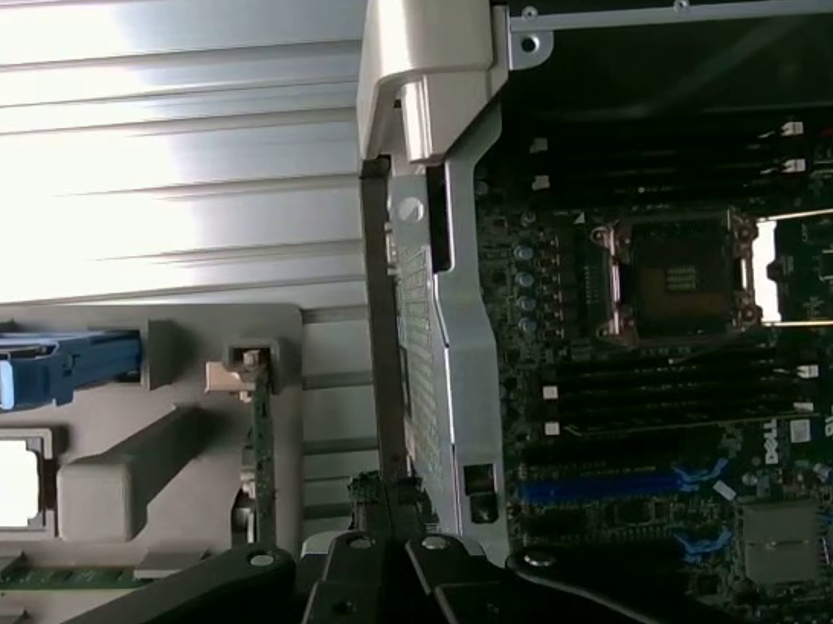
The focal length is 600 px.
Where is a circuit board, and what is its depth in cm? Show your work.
Location: (659, 257)
Edges: (658, 122), (658, 566)
Size in the image = 566 − 122 = 444 px
Real size ≈ 25.7 cm
Distance from the camera = focal length × real size / size in the image = 600 × 25.7 / 444 = 34.7 cm
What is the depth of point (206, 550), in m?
0.361
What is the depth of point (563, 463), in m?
0.346
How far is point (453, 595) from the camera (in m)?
0.090
